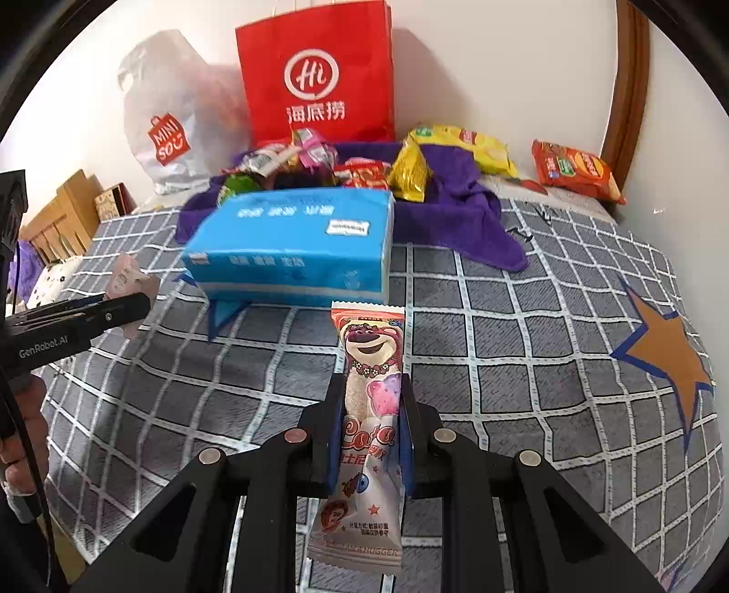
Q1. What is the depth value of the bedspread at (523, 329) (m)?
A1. Close to 0.182 m.

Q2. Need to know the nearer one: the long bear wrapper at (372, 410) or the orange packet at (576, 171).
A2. The long bear wrapper, it seems.

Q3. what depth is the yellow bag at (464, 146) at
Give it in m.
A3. The depth is 0.360 m.

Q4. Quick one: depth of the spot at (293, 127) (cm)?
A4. Roughly 36.4 cm.

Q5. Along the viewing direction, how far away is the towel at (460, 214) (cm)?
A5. It's 22.2 cm away.

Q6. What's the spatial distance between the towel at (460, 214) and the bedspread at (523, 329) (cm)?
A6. It comes to 10.9 cm.

